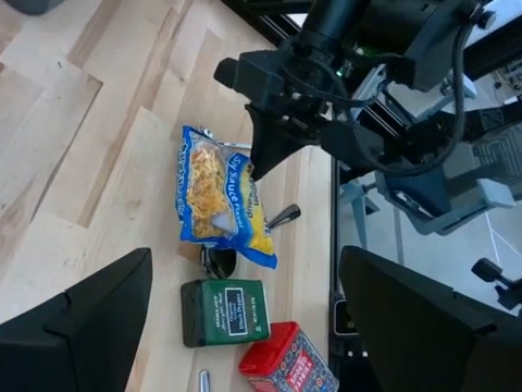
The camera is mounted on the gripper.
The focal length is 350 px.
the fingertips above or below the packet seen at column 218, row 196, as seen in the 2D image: below
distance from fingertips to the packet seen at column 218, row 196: 23 cm
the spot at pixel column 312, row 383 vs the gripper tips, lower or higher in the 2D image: lower
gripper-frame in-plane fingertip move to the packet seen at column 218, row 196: 1 cm left, 6 cm down
